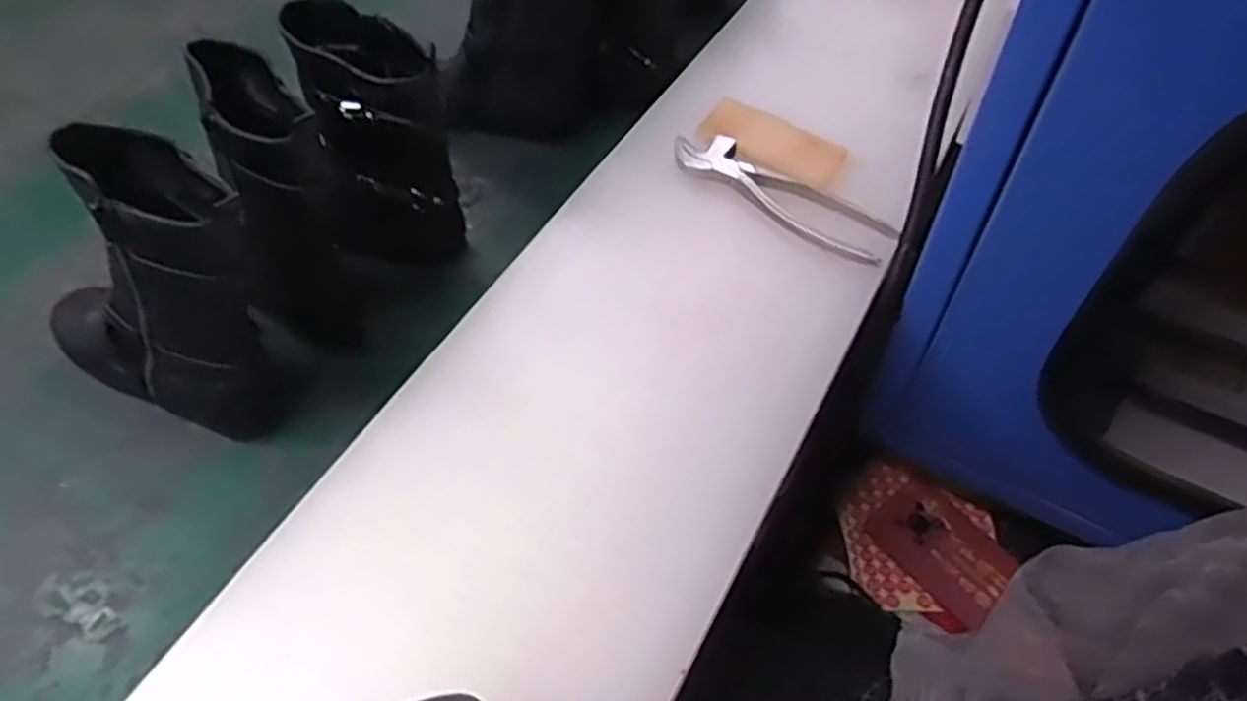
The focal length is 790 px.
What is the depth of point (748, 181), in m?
0.609
